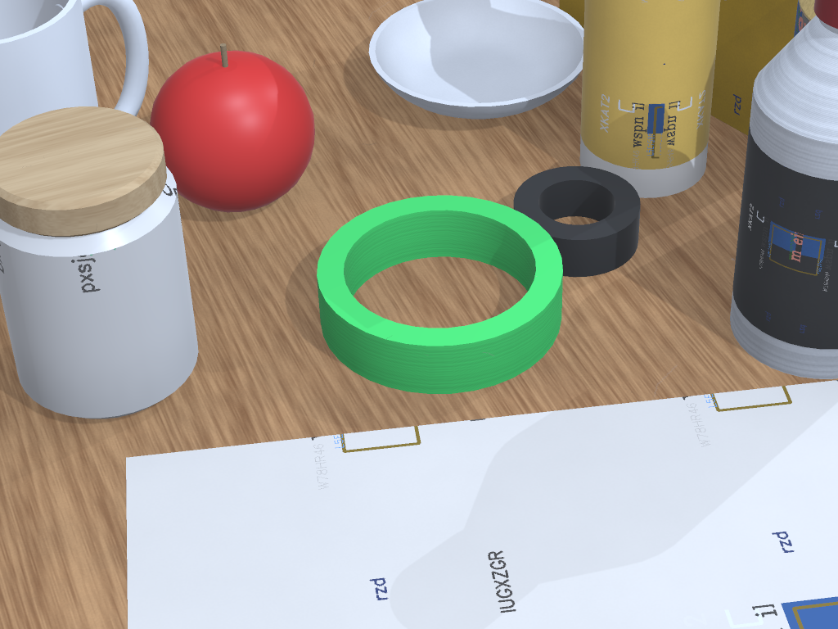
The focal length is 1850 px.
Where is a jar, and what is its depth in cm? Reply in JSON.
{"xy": [93, 263], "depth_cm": 64.8}
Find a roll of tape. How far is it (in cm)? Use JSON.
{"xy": [586, 201], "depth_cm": 78.7}
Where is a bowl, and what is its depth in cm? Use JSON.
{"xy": [478, 56], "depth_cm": 89.0}
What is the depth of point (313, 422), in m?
0.70
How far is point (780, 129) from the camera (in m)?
0.65
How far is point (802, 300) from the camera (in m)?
0.69
